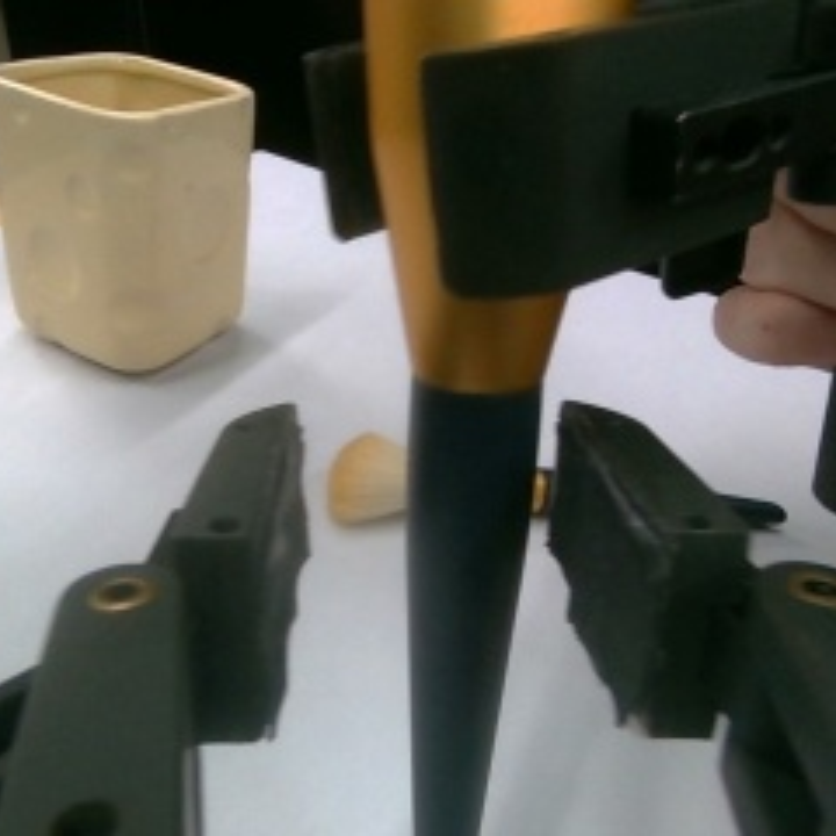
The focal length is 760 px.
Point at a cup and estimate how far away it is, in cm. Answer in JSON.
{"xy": [123, 130], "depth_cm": 25.5}
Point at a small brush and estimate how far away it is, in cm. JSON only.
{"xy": [367, 471], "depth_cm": 25.9}
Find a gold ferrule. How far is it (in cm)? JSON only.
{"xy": [482, 339], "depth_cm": 8.9}
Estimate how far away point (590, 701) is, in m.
0.216
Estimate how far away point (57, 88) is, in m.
0.309
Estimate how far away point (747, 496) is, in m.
0.309
